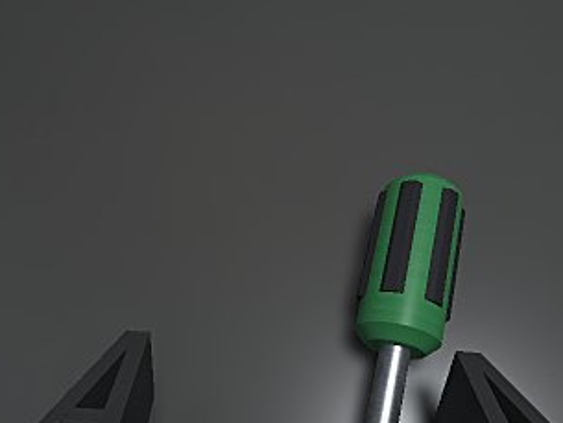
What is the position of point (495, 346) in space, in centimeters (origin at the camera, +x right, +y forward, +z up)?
(5.1, 13.3, -3.3)

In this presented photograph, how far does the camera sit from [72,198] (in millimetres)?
163

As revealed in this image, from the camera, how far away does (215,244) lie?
152mm

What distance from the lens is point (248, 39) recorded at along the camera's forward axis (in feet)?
0.620

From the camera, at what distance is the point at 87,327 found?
14.2 centimetres

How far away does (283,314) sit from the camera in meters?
0.141

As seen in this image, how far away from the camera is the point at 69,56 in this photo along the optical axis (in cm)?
19.2

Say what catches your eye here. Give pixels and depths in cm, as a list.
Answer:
- screwdriver (399, 331): 11.8 cm

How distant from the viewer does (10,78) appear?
0.189 metres

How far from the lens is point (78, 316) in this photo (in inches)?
5.66

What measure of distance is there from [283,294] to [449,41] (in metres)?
0.099

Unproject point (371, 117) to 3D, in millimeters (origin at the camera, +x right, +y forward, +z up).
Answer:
(27, 169, 28)
